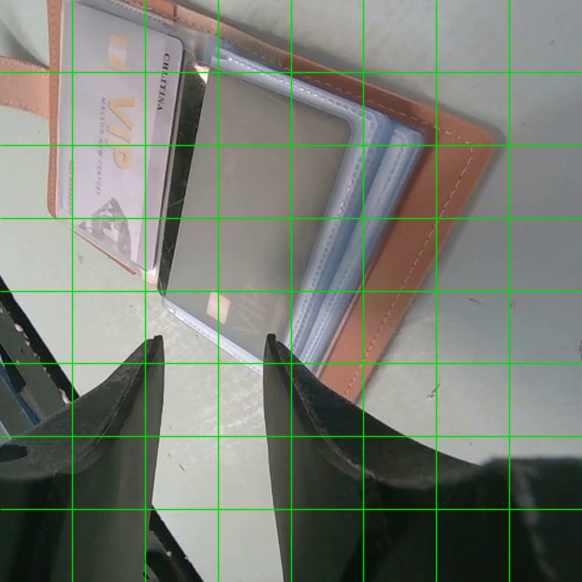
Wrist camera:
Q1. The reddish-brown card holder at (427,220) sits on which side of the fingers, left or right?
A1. right

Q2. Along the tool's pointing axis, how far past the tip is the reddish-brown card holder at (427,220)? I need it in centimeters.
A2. 1.9

